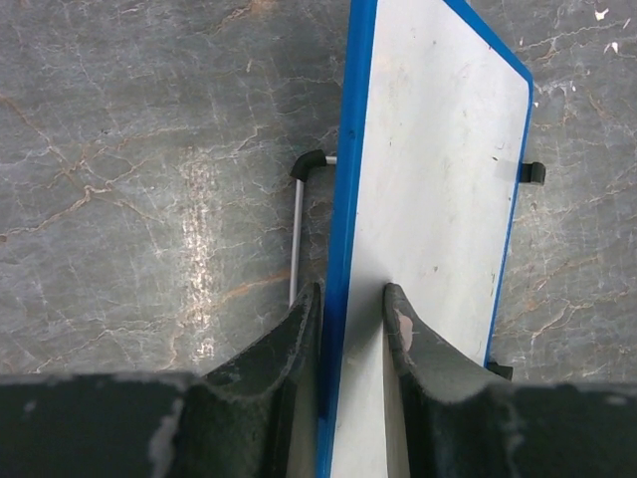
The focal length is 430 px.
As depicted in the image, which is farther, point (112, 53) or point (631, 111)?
point (631, 111)

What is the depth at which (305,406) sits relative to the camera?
97mm

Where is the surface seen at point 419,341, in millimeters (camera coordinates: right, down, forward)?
(22, 23, 94)

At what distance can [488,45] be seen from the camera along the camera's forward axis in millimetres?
204

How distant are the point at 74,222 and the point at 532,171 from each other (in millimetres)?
292

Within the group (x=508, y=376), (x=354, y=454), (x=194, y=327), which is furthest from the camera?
(x=508, y=376)

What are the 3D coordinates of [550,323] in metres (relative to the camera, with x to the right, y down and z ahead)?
(0.188, 0.068, 0.330)

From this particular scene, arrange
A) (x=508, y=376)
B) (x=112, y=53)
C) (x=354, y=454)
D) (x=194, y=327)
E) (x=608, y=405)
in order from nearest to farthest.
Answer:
(x=608, y=405)
(x=354, y=454)
(x=112, y=53)
(x=194, y=327)
(x=508, y=376)

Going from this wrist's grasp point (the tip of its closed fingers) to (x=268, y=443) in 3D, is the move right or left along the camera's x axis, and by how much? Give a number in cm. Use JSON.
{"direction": "left", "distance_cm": 1.9}

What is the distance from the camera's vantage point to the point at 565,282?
32.4cm

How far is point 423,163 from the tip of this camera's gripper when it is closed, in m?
0.059

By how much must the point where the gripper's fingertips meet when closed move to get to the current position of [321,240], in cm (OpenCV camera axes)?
(-0.9, -1.8, 14.3)

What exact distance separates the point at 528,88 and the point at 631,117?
102 millimetres

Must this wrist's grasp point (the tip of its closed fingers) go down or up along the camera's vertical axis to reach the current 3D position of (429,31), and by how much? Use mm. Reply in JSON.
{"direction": "up", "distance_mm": 94}

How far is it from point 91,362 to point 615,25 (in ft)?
1.389

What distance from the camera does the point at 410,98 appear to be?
0.490 ft

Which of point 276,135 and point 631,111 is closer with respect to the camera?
point 276,135

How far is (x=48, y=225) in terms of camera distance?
26.8 cm

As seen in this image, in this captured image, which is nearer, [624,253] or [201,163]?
[201,163]

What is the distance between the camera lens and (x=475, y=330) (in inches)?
10.54

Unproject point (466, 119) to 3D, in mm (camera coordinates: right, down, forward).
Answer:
(70, -56, 197)

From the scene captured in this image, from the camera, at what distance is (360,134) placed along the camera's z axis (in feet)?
0.411

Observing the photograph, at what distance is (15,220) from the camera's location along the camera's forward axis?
0.871 ft

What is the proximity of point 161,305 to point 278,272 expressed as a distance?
77mm

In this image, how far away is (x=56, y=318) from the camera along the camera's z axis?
0.921 ft

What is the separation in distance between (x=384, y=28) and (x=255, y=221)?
17.4 cm

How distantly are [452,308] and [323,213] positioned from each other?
0.108 meters
